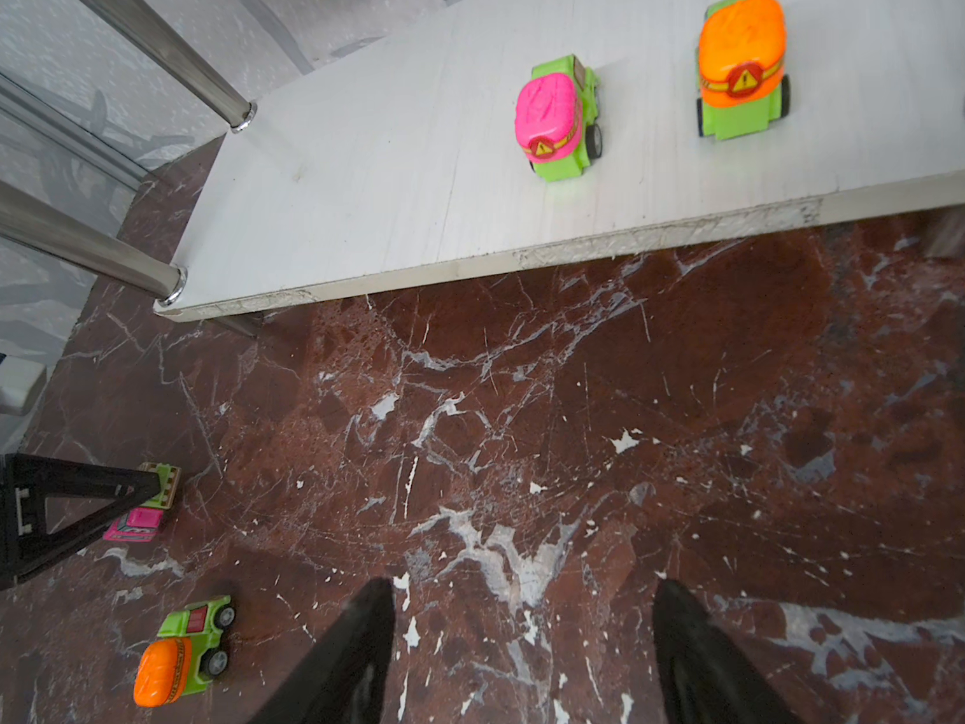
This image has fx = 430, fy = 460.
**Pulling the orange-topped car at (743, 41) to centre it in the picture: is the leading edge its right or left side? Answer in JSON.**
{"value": "left"}

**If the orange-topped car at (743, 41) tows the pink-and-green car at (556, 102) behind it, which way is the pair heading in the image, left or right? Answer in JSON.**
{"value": "right"}

